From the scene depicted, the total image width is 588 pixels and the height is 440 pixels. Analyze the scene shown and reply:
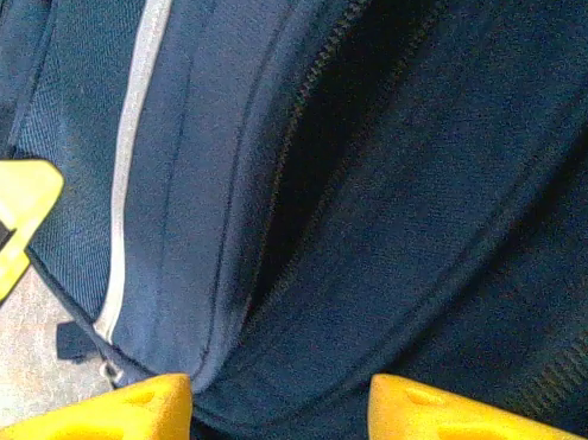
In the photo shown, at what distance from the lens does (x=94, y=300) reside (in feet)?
0.606

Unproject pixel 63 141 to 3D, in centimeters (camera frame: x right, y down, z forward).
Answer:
(-9.7, -3.3, 19.2)

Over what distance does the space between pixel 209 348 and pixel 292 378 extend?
1.06 inches

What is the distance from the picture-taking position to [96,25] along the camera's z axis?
0.159 metres

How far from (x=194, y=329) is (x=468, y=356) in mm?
78

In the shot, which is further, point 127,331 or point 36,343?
point 36,343

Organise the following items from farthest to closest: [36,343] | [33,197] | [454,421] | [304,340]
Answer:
[36,343]
[33,197]
[304,340]
[454,421]

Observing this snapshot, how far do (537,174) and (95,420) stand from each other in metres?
0.087

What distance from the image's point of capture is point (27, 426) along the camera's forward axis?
0.068 m

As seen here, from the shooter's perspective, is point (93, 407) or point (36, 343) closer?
point (93, 407)

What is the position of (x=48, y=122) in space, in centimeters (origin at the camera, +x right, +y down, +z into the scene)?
(-10.8, -4.3, 19.9)

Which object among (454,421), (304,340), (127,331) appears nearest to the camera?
(454,421)

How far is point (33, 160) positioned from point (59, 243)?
45 mm

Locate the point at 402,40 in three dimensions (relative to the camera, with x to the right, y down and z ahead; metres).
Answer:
(0.021, -0.035, 0.092)

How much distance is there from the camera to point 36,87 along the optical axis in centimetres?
20.1

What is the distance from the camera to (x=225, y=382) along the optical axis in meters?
0.141

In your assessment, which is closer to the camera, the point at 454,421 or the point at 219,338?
the point at 454,421

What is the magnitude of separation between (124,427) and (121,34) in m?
0.126

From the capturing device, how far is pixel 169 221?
5.25 inches

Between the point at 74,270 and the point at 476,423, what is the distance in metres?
0.171

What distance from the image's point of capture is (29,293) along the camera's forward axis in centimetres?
43.4

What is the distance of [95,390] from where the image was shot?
33.4 cm

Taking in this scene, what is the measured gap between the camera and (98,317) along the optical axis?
0.603 feet
